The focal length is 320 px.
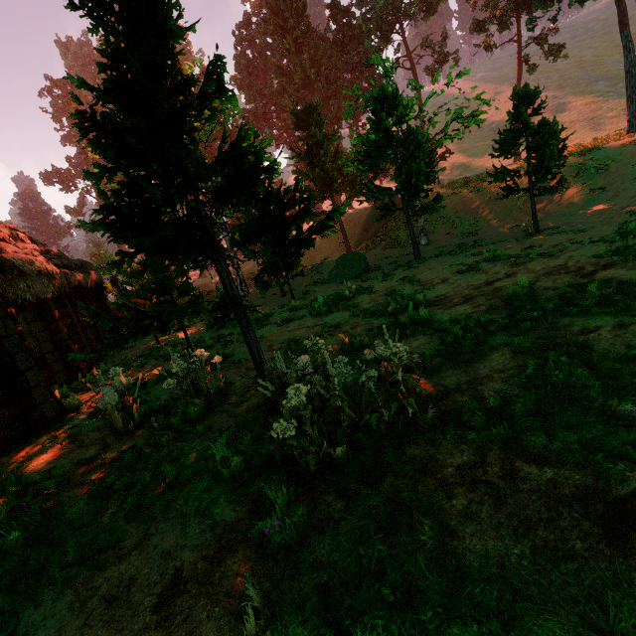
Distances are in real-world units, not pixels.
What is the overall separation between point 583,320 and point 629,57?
26281mm

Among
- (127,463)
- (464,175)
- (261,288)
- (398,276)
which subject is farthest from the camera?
(464,175)

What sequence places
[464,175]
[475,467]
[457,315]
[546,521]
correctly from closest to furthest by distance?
1. [546,521]
2. [475,467]
3. [457,315]
4. [464,175]

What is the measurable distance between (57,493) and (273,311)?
10975 mm

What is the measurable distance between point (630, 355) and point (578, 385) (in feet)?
3.11

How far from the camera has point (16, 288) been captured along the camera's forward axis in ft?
32.9

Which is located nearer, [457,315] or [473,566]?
[473,566]

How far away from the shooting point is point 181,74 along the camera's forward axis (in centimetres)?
366

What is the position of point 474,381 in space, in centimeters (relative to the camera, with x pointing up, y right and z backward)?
(-85, 210, -427)

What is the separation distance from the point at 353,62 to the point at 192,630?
51.8m

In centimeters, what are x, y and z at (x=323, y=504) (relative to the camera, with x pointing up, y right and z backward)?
(-177, 5, -303)

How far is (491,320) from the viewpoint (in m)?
6.00

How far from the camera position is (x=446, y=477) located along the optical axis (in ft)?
9.43

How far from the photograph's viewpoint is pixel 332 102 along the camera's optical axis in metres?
43.1

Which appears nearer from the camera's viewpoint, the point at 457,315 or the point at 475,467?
the point at 475,467

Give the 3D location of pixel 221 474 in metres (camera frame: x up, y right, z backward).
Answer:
(-1.93, -1.19, -3.92)

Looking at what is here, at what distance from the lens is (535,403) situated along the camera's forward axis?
3330mm

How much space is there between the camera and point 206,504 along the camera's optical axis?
11.7 ft

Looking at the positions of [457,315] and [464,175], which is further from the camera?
[464,175]

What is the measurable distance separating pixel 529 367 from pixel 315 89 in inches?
2018

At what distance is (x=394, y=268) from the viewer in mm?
16406

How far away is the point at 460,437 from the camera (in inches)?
129

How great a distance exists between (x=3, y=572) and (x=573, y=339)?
7183mm
